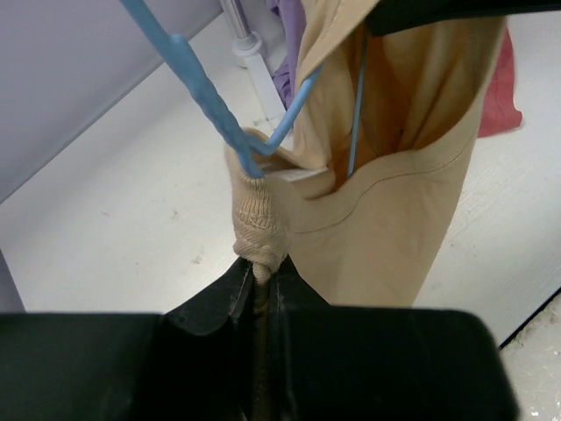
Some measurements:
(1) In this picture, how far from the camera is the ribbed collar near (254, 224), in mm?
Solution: 105 millimeters
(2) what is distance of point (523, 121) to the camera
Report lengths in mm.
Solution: 439 millimeters
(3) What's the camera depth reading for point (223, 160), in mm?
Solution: 543 millimeters
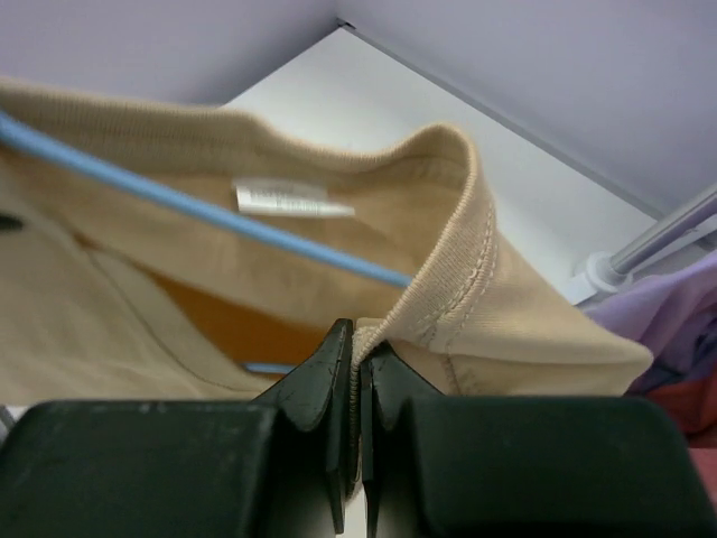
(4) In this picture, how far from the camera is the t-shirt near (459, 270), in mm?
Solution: 118 millimeters
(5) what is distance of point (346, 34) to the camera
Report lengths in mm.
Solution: 751 millimeters
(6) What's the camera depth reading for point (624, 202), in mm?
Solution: 602 millimeters
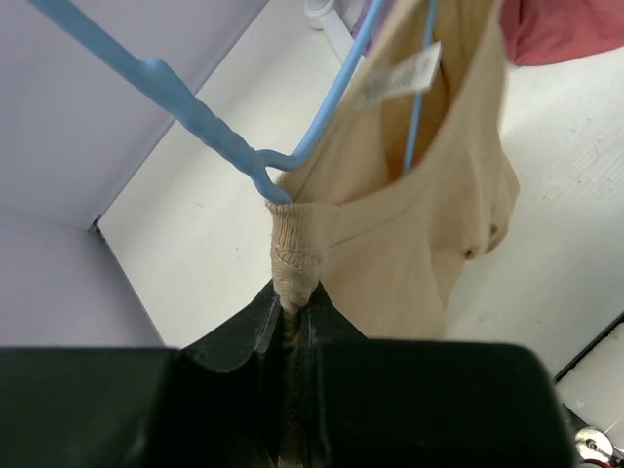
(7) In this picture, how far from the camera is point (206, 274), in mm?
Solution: 599 millimeters
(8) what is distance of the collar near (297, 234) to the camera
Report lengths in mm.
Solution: 107 millimeters
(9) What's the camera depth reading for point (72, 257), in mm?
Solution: 678 millimeters
